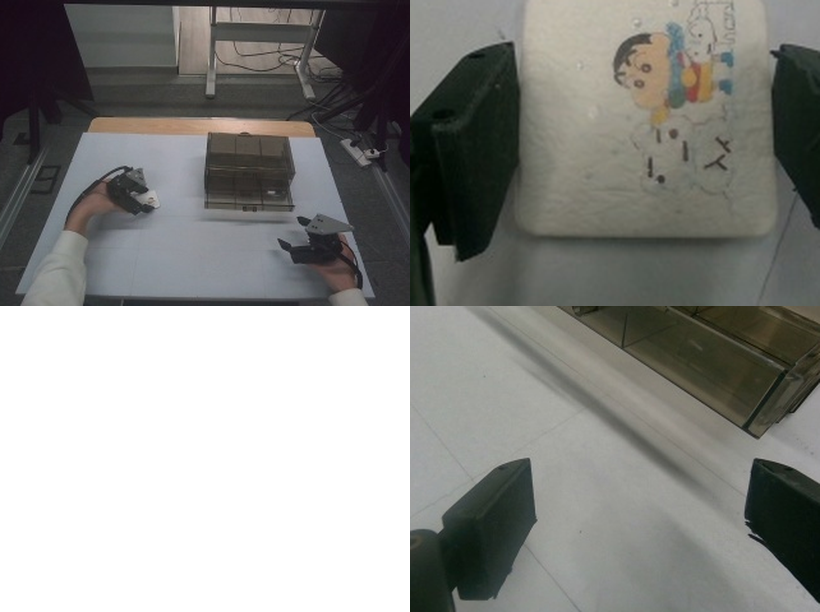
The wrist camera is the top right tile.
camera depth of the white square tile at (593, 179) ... 8.9 centimetres
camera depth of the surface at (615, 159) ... 8.9 centimetres
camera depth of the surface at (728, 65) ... 9.0 centimetres
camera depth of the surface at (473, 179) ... 7.1 centimetres
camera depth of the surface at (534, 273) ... 10.0 centimetres
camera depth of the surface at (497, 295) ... 9.9 centimetres
